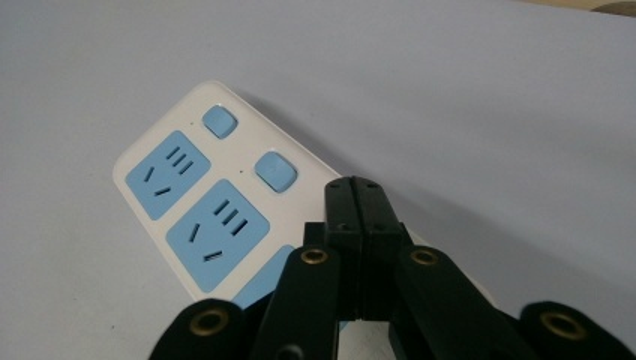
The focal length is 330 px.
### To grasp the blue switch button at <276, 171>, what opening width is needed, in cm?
About 1.2 cm.

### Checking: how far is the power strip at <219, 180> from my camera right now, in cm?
Depth: 13.5 cm.

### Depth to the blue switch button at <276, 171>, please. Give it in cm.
12.9 cm from the camera.

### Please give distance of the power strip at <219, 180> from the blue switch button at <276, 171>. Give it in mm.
Around 26 mm.

